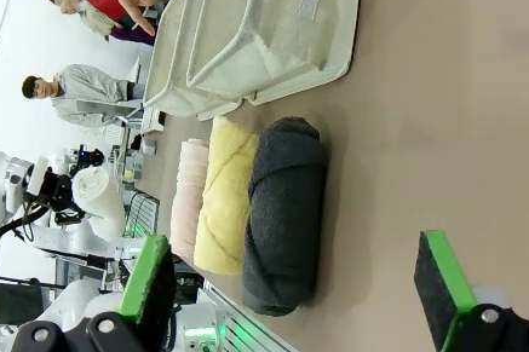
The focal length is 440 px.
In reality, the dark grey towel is 3.2 inches wide.
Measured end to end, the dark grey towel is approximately 8.7 inches.
